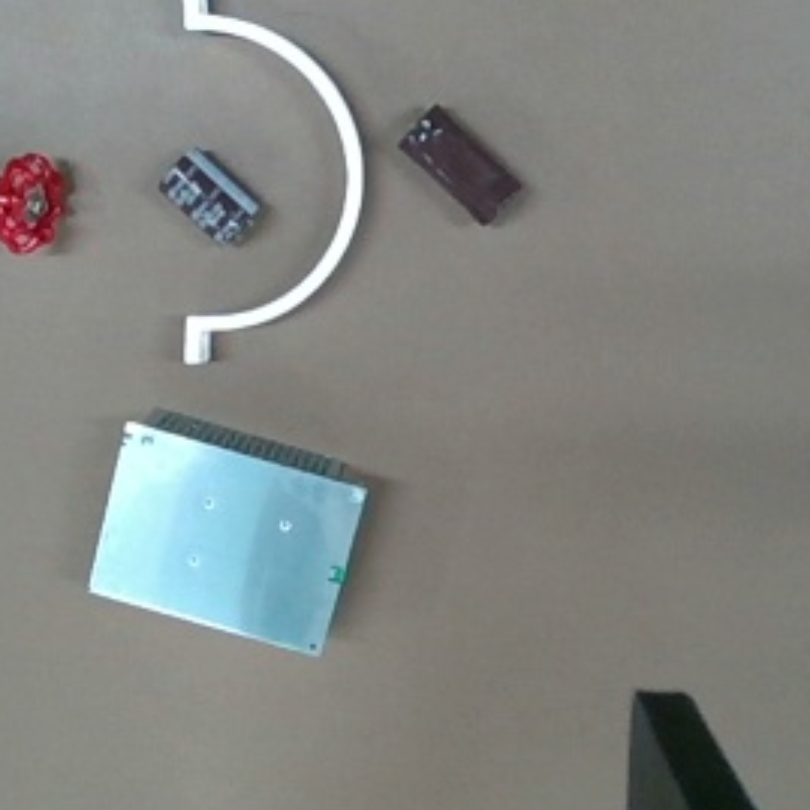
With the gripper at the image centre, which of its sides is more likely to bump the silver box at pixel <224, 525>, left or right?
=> left
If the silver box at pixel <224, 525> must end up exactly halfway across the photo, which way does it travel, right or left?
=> right
